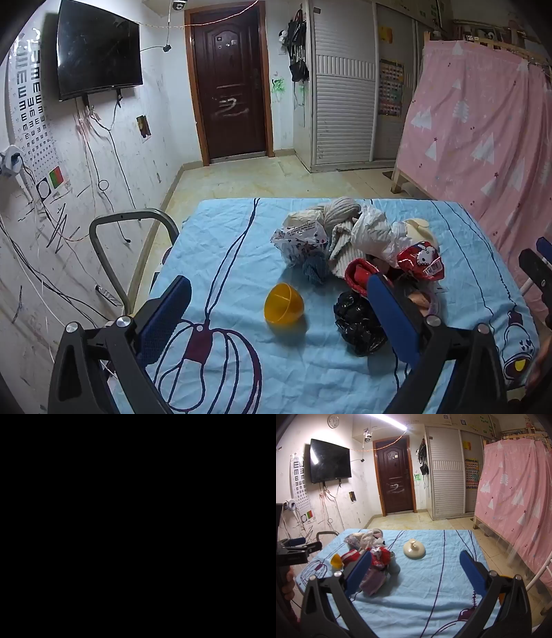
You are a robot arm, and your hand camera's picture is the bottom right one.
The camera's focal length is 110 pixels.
Could you figure out which of the table at 431,594 and the cream lid at 414,550 is farther away?
=> the cream lid
How far back from the lens is point 390,569 (m)?
=> 0.23 m
Find out if point 384,487 is farther than 4.1 m from the camera
True or false?
=> false
Of point 358,496 and point 386,537, which lies nearer to the camera?
=> point 386,537
